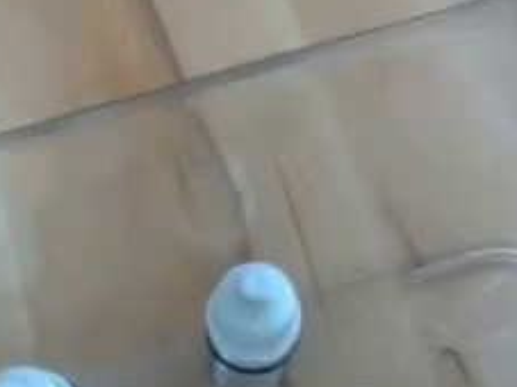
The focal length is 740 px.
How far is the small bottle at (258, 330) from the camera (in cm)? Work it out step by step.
Real size ≈ 1.7 cm
Opposite edges: (208, 330), (299, 330)
Size in the image = 299 - 208 = 91 px
Depth = focal length × real size / size in the image = 740 × 1.7 / 91 = 13.8 cm
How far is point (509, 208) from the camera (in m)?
0.185
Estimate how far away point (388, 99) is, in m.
0.196
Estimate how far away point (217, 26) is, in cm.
20.4
